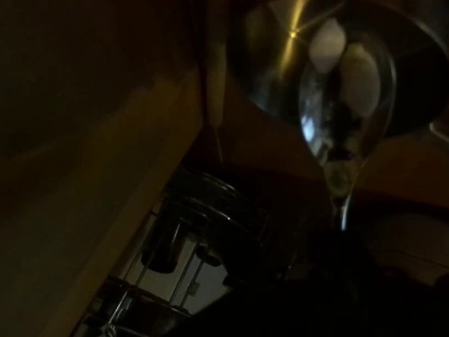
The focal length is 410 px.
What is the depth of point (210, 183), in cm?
41.3
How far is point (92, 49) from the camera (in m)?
0.159
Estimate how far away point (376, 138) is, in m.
0.145
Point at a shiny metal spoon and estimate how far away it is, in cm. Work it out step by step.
Position in the image: (344, 134)
Edges: (299, 109), (378, 140)
Size in pixels = sqrt((378 - 299)**2 + (140 - 109)**2) = 85 px
Real size ~ 3.0 cm
Distance from the camera = focal length * real size / size in pixels = 410 * 3.0 / 85 = 14.5 cm
